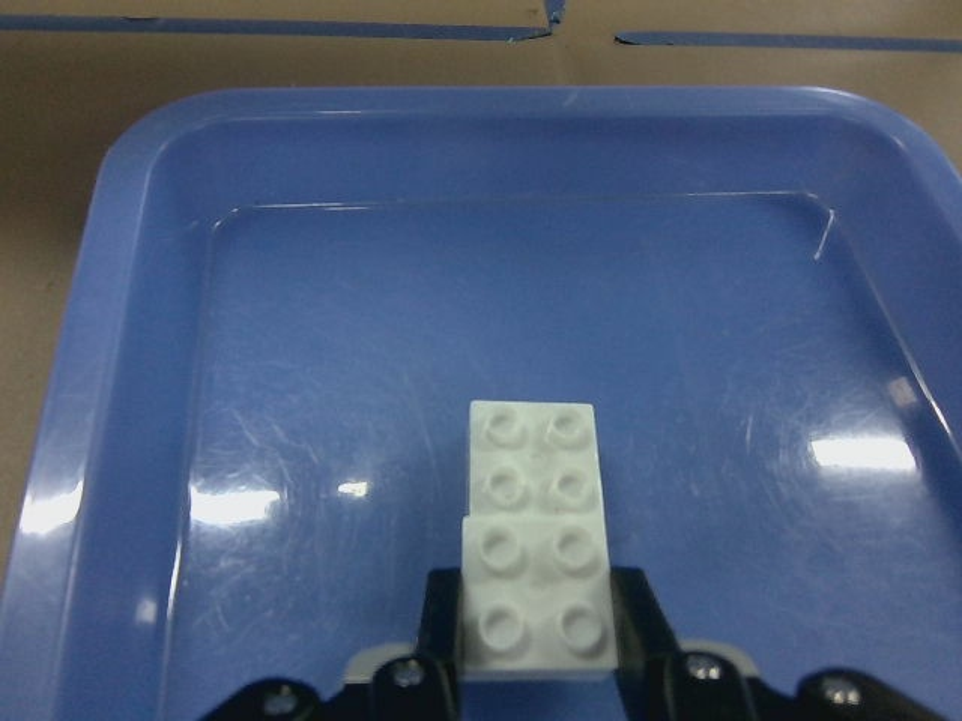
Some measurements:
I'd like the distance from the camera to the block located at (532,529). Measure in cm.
15.5 cm
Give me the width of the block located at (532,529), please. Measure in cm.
3.1 cm
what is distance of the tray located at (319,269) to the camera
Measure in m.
0.223 m
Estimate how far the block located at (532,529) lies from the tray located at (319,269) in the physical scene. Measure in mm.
114 mm
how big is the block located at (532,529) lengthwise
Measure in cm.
6.4 cm
